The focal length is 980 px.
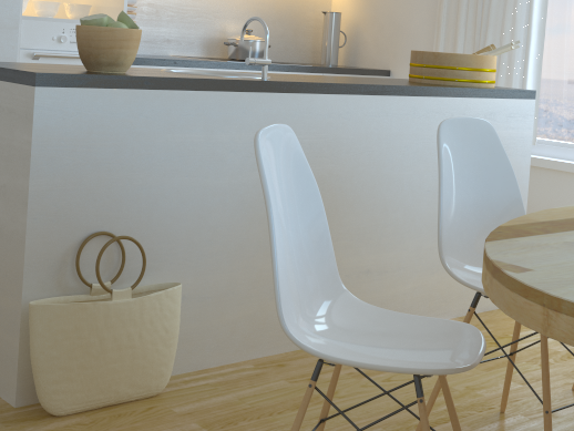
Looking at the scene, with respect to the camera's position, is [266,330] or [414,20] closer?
[266,330]

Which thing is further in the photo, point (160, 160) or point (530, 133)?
point (530, 133)

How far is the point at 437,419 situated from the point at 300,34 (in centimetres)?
392

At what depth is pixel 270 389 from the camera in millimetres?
3170

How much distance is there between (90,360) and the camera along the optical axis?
2.83 metres

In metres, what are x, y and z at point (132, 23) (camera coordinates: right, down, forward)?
(-0.48, -0.60, 3.02)

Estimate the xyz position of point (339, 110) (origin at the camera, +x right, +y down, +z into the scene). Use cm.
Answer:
(19, -38, 351)

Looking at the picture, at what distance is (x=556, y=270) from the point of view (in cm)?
172

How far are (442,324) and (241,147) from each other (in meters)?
1.17

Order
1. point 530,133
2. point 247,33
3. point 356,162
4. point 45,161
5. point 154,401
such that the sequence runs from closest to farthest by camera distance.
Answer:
point 45,161 → point 154,401 → point 356,162 → point 530,133 → point 247,33

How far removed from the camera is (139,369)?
295cm

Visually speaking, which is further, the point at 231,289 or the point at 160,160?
the point at 231,289

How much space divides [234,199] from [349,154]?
1.78ft

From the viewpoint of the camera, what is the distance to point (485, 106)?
4.07 metres

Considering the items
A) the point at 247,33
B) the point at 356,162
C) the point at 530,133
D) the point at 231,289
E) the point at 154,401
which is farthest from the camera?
the point at 247,33

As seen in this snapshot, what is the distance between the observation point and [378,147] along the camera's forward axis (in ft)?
12.1

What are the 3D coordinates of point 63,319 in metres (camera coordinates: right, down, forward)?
(-0.62, 0.28, 2.76)

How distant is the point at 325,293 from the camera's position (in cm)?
232

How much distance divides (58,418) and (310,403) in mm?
753

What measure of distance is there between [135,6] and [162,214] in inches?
112

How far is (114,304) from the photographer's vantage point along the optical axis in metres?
2.84

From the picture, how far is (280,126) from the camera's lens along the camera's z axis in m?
2.20

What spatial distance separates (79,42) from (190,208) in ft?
2.07
